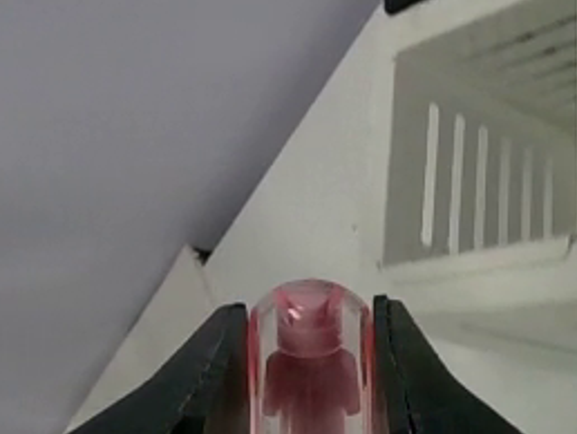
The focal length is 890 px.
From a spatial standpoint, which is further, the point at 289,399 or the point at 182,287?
the point at 182,287

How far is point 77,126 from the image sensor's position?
55.3cm

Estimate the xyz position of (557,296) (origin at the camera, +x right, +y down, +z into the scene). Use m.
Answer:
(0.067, 0.020, 0.218)

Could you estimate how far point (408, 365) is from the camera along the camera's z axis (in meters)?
0.112

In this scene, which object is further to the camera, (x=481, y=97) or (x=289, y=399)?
(x=481, y=97)

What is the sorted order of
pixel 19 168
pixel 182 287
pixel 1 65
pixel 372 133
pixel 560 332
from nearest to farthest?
1. pixel 560 332
2. pixel 372 133
3. pixel 1 65
4. pixel 19 168
5. pixel 182 287

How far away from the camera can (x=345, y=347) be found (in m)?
0.150

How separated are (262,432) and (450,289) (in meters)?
0.111

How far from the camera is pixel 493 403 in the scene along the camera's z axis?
391 millimetres

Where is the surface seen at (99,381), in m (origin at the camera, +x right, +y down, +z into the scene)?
(-0.150, 0.131, 0.715)

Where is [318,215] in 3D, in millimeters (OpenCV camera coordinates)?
(19, -1, 531)

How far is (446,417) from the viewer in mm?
93

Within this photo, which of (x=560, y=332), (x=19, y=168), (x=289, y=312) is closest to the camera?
(x=289, y=312)

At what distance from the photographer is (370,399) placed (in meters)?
0.152

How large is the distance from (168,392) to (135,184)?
1.649 feet

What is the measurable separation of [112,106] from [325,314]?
426mm

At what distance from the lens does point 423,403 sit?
98 mm

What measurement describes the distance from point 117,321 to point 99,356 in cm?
4.1

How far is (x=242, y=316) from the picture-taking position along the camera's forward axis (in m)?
0.139

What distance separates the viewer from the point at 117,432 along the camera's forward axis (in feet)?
0.304

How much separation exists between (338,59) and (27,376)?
1.121 ft

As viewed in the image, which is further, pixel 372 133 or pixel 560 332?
pixel 372 133

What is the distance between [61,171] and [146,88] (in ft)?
0.258
